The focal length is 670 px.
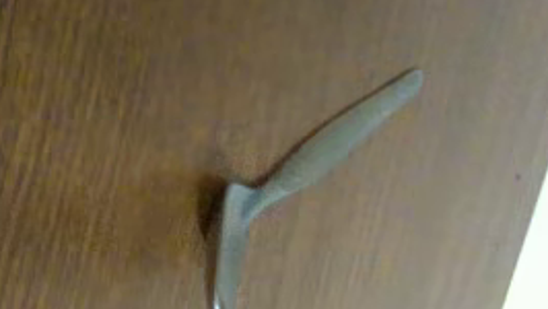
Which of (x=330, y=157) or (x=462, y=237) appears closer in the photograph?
(x=330, y=157)

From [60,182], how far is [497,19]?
210mm

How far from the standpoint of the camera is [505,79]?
11.92 inches

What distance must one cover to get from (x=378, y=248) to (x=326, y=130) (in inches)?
2.65

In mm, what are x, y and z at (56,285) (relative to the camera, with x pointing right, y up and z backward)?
(-40, -24, -117)

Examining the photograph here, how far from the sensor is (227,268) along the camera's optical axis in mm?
160

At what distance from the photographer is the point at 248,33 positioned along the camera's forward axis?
14.9cm

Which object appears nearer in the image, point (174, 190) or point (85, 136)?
point (85, 136)

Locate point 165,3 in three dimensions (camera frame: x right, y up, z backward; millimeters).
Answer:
(-20, 28, -126)

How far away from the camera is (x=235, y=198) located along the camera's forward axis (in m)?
0.153

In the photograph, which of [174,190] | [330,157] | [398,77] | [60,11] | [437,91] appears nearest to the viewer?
[60,11]

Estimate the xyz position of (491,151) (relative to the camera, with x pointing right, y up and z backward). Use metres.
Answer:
(0.092, 0.000, -0.313)

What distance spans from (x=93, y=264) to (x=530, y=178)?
308 millimetres

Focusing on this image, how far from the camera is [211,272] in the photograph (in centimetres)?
15.7

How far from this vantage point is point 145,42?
124mm

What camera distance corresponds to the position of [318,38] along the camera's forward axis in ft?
0.568

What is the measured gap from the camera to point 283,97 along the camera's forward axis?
0.166 meters

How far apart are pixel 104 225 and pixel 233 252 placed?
4.5 cm

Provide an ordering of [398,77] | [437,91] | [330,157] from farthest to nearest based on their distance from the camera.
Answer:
[437,91]
[398,77]
[330,157]

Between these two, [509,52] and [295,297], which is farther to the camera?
[509,52]

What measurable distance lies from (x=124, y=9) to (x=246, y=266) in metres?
0.077

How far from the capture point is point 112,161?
0.123 meters

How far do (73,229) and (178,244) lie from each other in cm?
3.2
